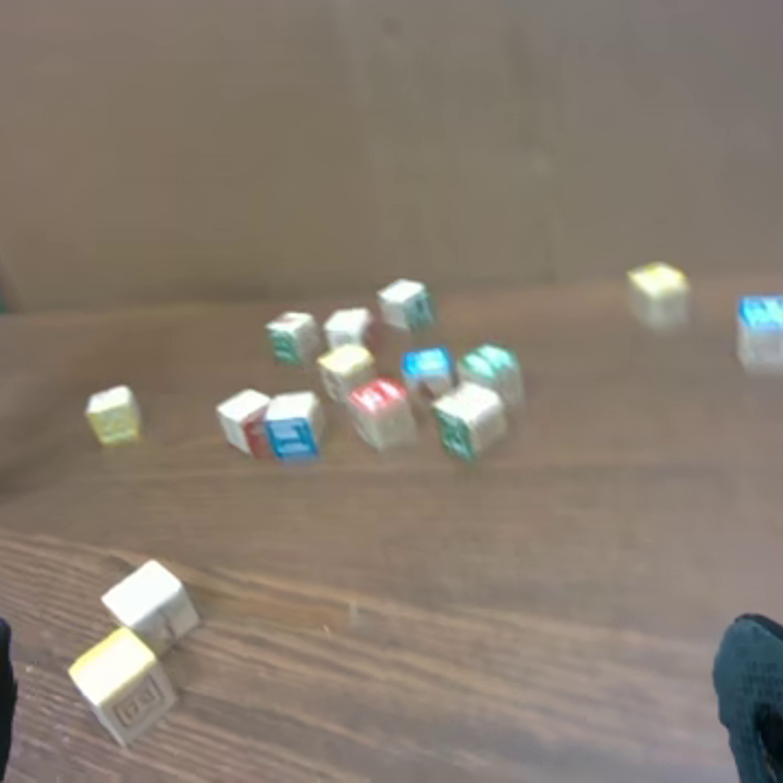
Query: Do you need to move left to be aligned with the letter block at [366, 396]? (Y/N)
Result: Y
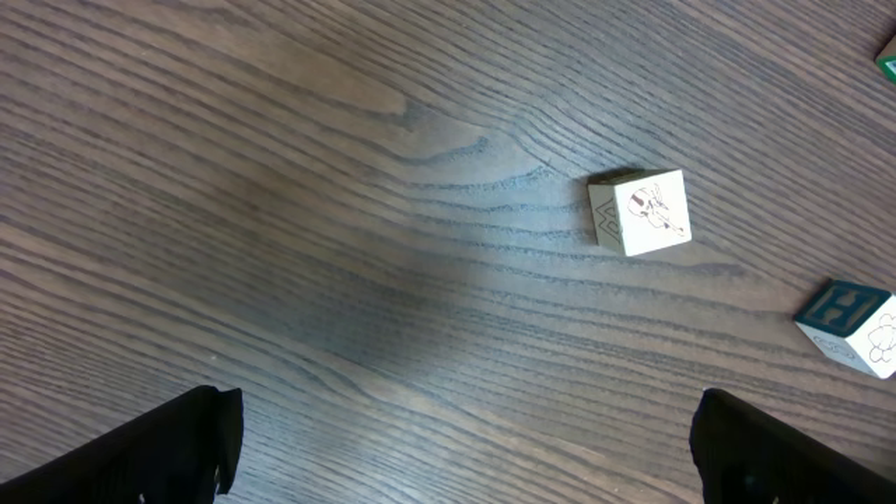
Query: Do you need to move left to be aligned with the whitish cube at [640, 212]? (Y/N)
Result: N
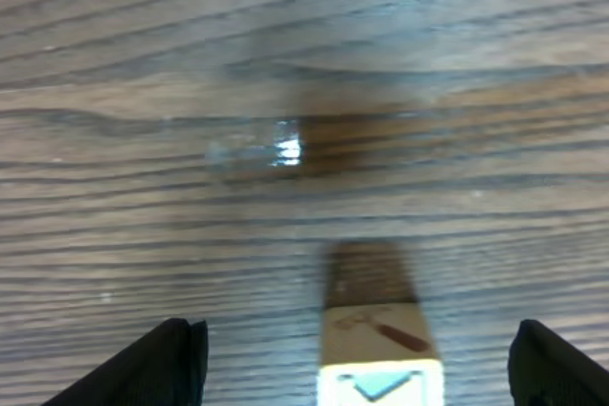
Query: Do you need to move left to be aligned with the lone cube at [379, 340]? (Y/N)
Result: N
